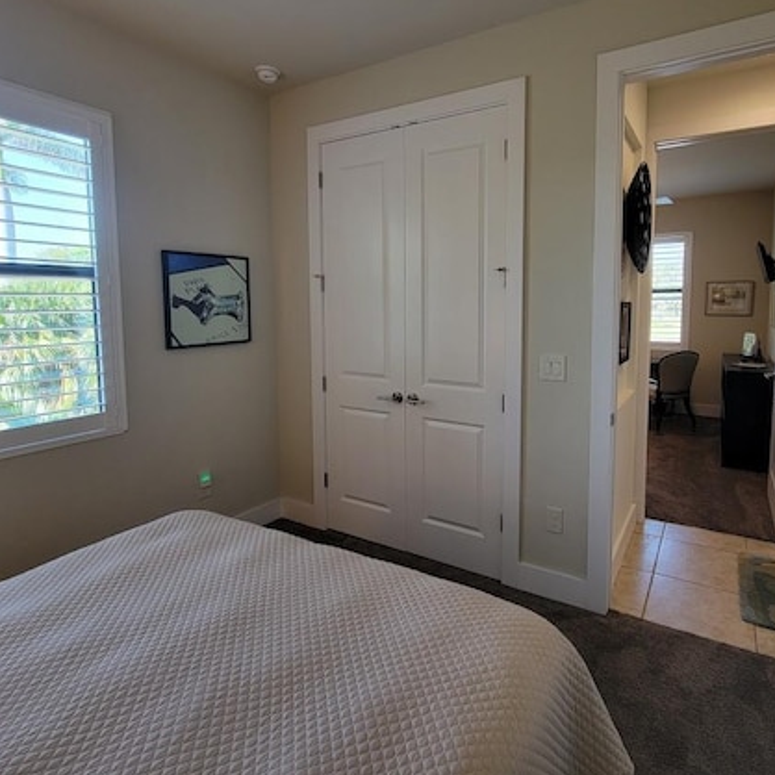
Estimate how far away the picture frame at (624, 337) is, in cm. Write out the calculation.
Edge pixels: (626, 301), (624, 363)
Actual size ≈ 32.3 cm
Size in the image = √((626 − 624)² + (363 − 301)²) = 62 px
Focal length ≈ 500 px
Distance = focal length × actual size / size in the image = 500 × 32.3 / 62 = 260.5 cm
